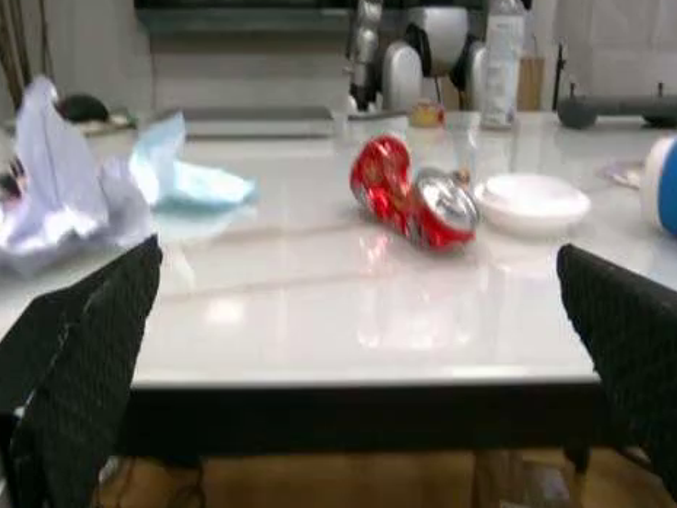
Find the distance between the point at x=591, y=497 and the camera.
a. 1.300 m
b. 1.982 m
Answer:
a
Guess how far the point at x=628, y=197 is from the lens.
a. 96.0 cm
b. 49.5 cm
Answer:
b
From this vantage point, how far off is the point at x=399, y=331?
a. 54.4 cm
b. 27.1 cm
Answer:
b
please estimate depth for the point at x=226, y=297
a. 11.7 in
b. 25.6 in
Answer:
a
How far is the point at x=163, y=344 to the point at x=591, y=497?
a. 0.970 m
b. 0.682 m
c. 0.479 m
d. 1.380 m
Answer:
d
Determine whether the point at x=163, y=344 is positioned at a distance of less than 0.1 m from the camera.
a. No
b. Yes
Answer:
a
